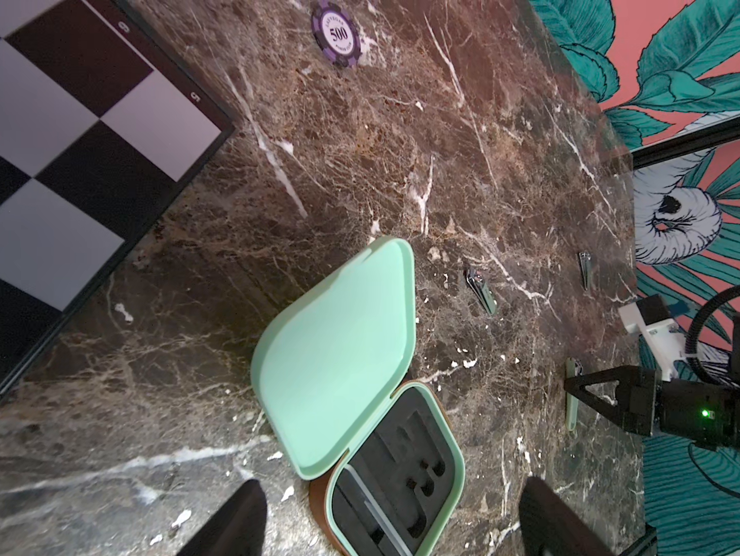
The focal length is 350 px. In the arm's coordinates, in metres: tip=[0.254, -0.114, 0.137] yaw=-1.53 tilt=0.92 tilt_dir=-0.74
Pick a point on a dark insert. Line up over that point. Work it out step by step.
Dark insert: pixel (398, 496)
Where the gripper would land: (236, 425)
Error right in the image ≈ 0.107 m
Error up in the image ≈ -0.056 m
Image right, in the arm's axes = (cos(yaw), sin(yaw)) = (cos(-1.53), sin(-1.53)) = (0.041, -0.999)
Image up, in the arm's axes = (-sin(yaw), cos(yaw)) = (0.999, 0.041)
Move = error right × image right + error up × image up = 0.107 × (0.041, -0.999) + (-0.056) × (0.999, 0.041) = (-0.052, -0.109) m
Goal = tip + move = (0.254, -0.114) + (-0.052, -0.109) = (0.202, -0.223) m
Distance to move = √((-0.052)² + (-0.109)²) = 0.121 m
Lined up already (within 0.02 m)? 0.121 ≥ 0.02, so no
